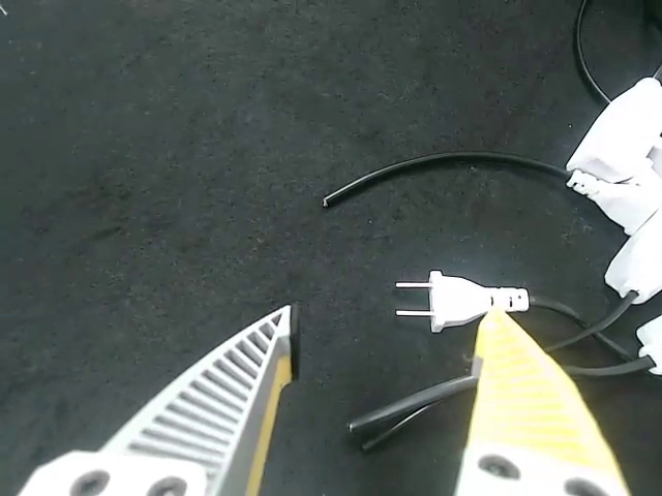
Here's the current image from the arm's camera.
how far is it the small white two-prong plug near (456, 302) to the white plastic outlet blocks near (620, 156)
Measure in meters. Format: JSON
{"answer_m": 0.107}
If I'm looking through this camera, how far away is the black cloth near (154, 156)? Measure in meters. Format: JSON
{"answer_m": 0.217}
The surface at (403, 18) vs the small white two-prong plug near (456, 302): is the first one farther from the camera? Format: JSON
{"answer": true}
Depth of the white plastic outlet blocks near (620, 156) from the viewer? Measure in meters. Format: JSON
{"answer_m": 0.215}
